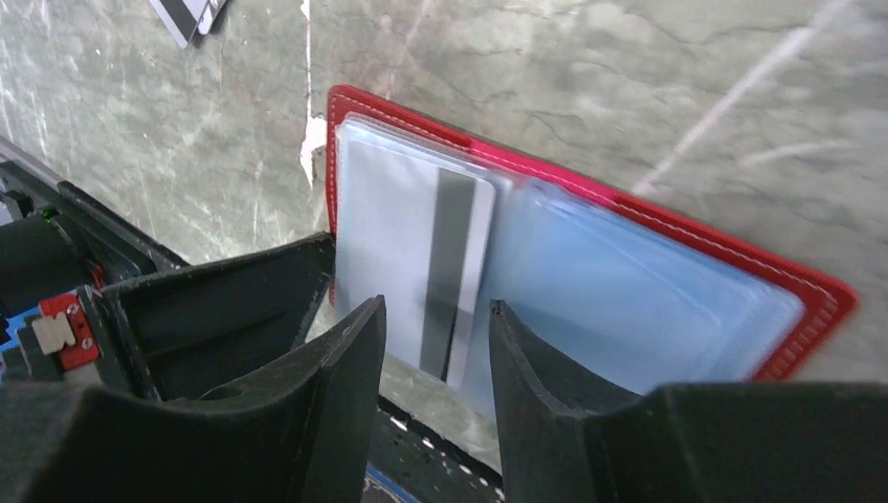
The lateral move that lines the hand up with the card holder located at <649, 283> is 2.4 inches right.
